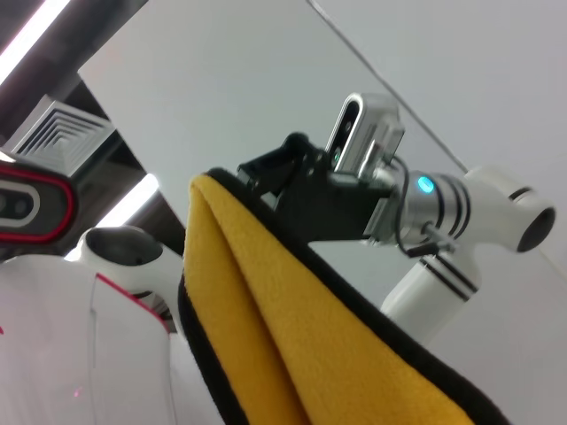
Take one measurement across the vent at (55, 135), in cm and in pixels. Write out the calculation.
Actual size ≈ 44.2 cm
Edges: (24, 123), (95, 151)
Size in pixels = sqrt((95 - 24)^2 + (151 - 123)^2) = 76 px
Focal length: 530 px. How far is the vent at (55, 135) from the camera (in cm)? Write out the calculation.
Distance from the camera = focal length * actual size / size in pixels = 530 * 44.2 / 76 = 308.2 cm
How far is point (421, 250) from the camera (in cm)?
40.0
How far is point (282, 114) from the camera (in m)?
0.855
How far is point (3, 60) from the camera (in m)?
2.970
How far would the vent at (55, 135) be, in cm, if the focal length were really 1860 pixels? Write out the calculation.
Distance from the camera = focal length * actual size / size in pixels = 1860 * 44.2 / 76 = 1081.7 cm
